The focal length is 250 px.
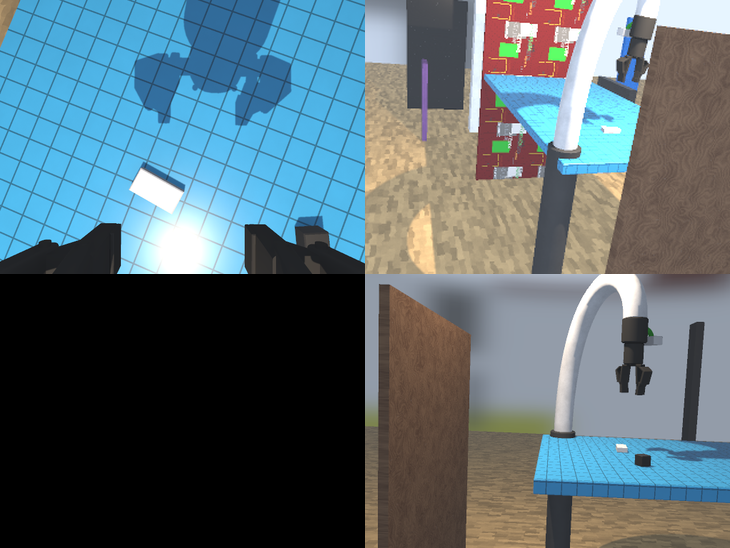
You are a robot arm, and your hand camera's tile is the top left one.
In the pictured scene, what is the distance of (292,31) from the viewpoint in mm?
300

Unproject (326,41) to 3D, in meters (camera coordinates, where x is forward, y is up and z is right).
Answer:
(0.297, 0.114, 0.172)

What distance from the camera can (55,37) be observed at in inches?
12.43

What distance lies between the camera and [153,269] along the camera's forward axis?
292mm

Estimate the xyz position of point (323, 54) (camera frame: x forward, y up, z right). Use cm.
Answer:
(29.6, 9.8, 16.8)

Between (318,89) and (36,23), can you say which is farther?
(36,23)

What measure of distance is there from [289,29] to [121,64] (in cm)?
20.9

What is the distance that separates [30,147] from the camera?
30.9cm

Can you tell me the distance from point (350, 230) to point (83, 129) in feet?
1.100

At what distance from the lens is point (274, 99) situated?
0.296m

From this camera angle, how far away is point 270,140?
29.4cm

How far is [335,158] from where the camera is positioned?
289mm

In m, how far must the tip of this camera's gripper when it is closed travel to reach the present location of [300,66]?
0.261

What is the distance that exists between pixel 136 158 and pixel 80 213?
0.096m

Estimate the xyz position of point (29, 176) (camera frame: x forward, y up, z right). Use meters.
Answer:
(0.307, -0.049, -0.189)

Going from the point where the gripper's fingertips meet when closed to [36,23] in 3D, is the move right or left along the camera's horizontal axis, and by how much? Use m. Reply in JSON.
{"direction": "left", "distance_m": 0.187}

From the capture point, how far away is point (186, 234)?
293mm

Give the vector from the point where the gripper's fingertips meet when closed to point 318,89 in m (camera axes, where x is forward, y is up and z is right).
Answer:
(0.165, 0.112, 0.161)

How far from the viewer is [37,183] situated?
30.6 cm

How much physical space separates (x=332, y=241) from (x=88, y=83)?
1.133ft

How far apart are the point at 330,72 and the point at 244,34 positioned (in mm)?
112

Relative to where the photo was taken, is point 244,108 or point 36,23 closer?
point 244,108

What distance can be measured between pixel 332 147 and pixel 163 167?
0.652 feet
